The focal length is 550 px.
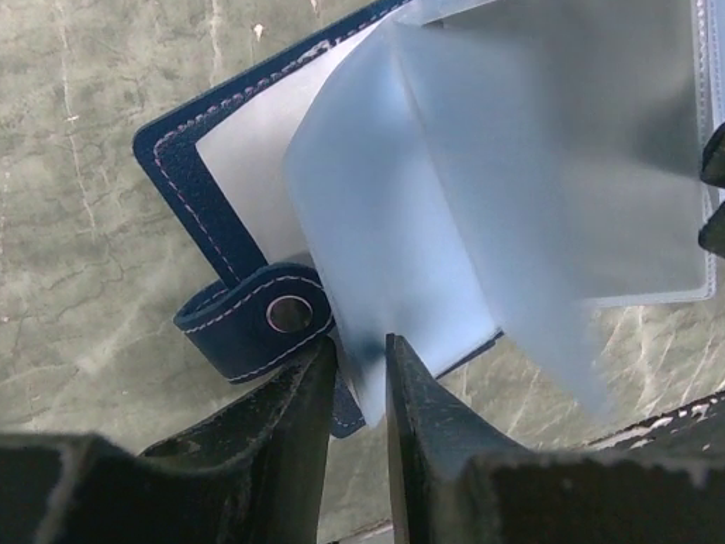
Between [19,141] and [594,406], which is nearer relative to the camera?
[19,141]

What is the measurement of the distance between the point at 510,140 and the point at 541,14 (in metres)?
0.03

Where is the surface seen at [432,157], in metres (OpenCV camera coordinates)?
(0.018, -0.030, 0.142)

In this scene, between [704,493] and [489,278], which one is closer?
[704,493]

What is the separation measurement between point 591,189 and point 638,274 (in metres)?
0.03

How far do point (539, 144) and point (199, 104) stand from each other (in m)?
0.08

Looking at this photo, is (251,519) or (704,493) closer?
(704,493)

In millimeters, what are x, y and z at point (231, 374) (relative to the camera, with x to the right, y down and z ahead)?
(-31, 24, 130)

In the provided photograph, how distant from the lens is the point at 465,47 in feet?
0.43

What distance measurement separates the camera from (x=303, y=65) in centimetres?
12.2

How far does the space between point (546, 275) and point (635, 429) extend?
0.11 m

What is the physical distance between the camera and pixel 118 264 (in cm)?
12.7

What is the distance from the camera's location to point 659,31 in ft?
0.42

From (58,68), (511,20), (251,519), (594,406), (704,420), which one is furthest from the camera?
(704,420)

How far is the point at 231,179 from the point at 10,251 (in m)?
0.05

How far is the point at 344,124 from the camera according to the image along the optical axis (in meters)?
0.13

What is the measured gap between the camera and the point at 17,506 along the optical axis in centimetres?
3.2

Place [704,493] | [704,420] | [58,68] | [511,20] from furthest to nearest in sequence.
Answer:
[704,420], [511,20], [58,68], [704,493]

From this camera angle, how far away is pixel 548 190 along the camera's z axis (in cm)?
14.6

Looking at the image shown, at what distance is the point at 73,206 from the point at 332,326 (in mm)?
64

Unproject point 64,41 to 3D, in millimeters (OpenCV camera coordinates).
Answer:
(-57, -44, 107)

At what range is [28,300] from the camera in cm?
12.4

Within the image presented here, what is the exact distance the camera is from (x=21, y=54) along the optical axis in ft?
0.35
